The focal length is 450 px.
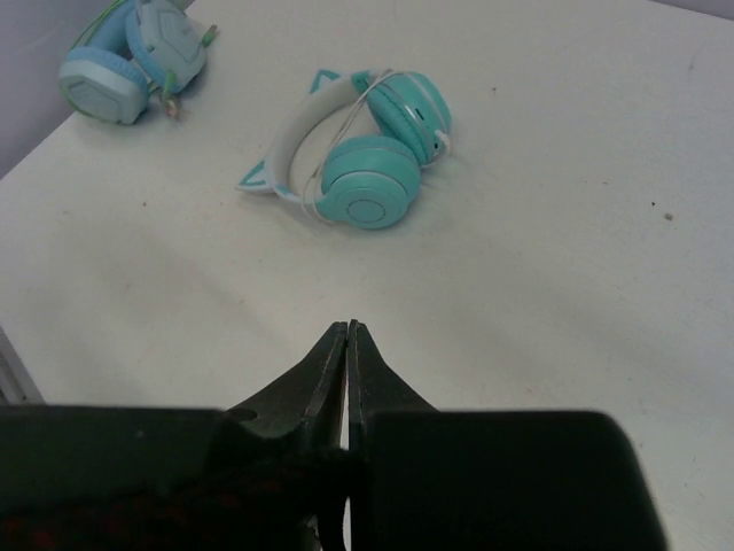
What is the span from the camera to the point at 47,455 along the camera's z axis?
32mm

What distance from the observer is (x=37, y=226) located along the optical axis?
55.8 cm

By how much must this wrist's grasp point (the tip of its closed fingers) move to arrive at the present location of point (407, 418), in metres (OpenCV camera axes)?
(0.009, -0.006, -0.116)

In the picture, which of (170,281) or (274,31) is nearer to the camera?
(170,281)

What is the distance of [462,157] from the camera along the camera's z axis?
17.01 inches

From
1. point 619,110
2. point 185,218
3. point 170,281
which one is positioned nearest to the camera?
point 619,110

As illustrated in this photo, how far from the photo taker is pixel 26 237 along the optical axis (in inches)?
21.87

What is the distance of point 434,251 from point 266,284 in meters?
0.162

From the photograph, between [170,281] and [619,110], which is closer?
[619,110]

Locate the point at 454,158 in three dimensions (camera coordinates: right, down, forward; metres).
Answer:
(0.084, -0.119, 0.434)

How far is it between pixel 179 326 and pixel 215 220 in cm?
12.0

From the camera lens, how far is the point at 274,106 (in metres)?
0.532

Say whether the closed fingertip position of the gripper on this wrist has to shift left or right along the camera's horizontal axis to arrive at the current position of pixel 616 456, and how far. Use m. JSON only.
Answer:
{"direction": "right", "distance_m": 0.024}

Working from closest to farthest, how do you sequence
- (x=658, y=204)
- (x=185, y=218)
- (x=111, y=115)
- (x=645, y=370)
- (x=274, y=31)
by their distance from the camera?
(x=645, y=370), (x=658, y=204), (x=185, y=218), (x=111, y=115), (x=274, y=31)

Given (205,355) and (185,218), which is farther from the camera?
(185,218)

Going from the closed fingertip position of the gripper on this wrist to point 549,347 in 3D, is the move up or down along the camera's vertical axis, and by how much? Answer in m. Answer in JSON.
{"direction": "down", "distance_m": 0.033}

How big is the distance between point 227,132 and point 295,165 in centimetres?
11.6

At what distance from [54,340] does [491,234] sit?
1.516 ft

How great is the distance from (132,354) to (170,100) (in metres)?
0.343

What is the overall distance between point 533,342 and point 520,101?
9.64 inches

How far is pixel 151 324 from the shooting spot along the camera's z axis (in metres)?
0.450

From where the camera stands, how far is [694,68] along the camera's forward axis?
405mm

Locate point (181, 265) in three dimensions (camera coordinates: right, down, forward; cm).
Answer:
(-19.5, -1.7, 47.0)

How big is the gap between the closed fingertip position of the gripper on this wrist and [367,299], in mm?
249

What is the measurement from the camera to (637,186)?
1.228ft

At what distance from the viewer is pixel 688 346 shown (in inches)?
12.47

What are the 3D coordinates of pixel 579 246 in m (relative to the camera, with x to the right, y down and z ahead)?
(0.174, -0.030, 0.367)
